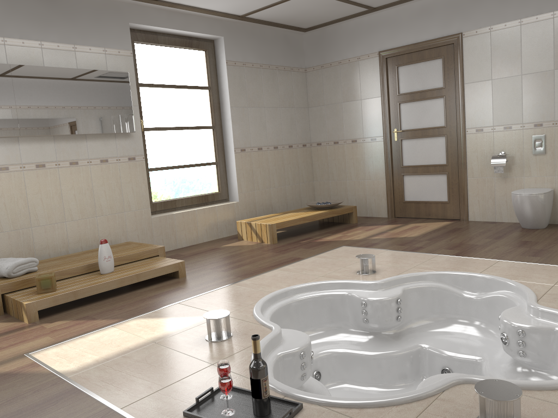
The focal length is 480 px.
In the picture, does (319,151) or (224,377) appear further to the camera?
(319,151)

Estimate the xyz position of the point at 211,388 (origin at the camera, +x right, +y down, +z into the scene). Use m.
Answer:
(-0.28, 0.75, 2.02)

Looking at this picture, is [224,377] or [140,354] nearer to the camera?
[224,377]

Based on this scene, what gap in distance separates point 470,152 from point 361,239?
5.56 ft

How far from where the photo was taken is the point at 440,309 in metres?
3.52

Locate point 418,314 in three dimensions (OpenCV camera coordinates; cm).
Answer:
(102, 77, 352)

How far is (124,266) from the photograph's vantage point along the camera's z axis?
159 inches

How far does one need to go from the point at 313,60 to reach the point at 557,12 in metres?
3.07

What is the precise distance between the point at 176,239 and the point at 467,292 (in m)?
3.17

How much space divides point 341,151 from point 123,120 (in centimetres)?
309

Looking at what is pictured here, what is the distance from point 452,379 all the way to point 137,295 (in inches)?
96.9

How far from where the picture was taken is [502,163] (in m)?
5.16

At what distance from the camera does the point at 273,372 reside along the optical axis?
239 centimetres

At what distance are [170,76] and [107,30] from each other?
92 cm

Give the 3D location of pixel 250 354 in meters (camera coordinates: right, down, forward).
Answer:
(-0.14, 0.73, 2.43)

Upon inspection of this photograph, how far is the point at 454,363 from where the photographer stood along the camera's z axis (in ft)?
10.2

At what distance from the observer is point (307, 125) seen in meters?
7.02

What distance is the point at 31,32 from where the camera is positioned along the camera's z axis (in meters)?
4.24

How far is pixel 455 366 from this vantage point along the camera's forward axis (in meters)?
3.12

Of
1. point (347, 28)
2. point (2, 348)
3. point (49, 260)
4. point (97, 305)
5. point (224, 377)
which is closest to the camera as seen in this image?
point (224, 377)

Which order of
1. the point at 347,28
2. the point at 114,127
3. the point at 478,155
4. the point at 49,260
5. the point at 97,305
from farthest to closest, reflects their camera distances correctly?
the point at 347,28, the point at 478,155, the point at 114,127, the point at 49,260, the point at 97,305

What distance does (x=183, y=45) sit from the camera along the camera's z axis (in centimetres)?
561

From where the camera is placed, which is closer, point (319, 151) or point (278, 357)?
point (278, 357)
